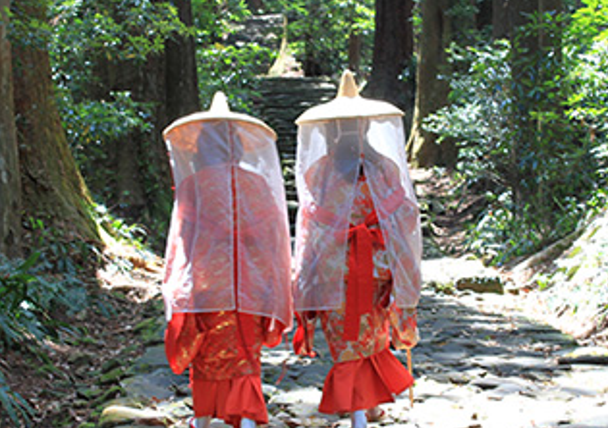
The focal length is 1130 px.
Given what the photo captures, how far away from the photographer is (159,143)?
15.5m

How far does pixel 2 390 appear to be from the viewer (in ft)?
20.2

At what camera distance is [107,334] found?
30.4 ft

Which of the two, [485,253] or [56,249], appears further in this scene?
[485,253]

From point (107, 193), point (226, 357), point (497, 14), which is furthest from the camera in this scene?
point (497, 14)

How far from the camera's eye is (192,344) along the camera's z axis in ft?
19.8

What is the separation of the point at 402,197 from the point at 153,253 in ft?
25.6

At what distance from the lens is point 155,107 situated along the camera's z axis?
14945mm

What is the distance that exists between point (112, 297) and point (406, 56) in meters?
13.7

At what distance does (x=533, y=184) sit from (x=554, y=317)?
3943mm

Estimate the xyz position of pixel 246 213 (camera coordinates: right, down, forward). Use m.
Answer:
(-0.31, 0.00, 6.07)

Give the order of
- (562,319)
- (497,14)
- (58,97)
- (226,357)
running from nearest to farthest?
1. (226,357)
2. (562,319)
3. (58,97)
4. (497,14)

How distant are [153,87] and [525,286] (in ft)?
20.8

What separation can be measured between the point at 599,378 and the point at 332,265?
220 cm

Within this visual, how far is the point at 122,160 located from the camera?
14.8 meters

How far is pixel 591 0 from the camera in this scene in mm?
12748

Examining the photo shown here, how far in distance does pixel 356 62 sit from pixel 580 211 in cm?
2022

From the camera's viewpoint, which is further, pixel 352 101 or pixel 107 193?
pixel 107 193

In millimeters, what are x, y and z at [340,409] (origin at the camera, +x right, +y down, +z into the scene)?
(196, 1042, 5977)

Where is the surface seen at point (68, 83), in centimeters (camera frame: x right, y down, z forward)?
(-293, -162, 1425)

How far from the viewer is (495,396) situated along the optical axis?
22.5ft

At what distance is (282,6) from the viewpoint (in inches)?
1262

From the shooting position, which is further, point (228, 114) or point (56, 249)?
point (56, 249)
